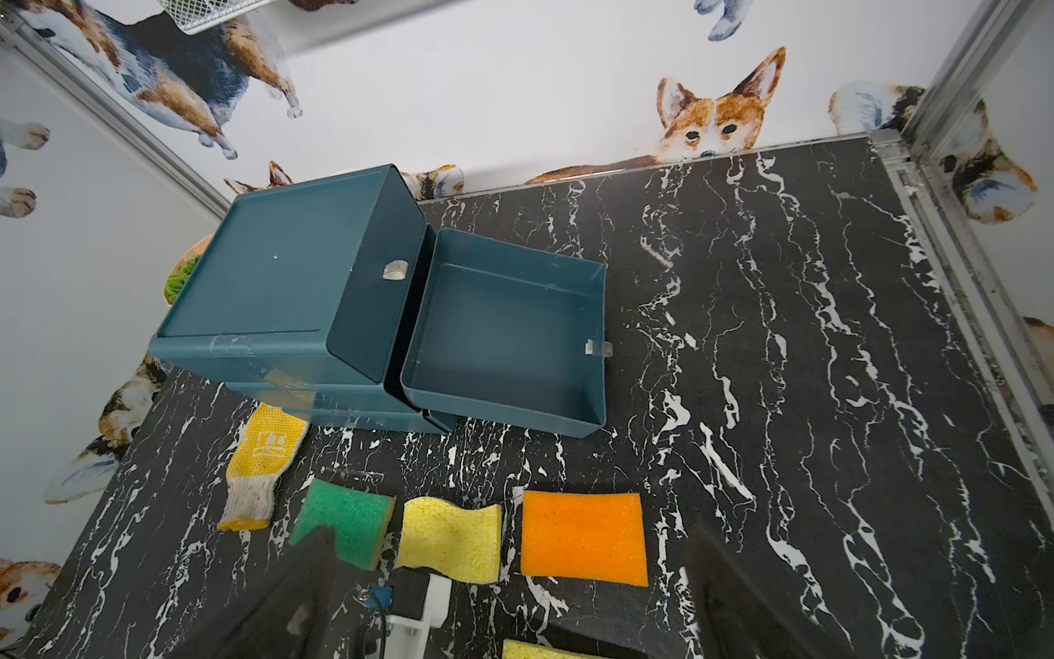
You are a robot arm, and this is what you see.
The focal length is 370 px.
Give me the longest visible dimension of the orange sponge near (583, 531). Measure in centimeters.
11.4 cm.

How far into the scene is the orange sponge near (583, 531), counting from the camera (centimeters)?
34.9 cm.

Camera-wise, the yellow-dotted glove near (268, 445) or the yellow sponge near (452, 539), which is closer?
The yellow sponge.

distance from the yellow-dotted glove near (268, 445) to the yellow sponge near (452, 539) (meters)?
0.311 m.

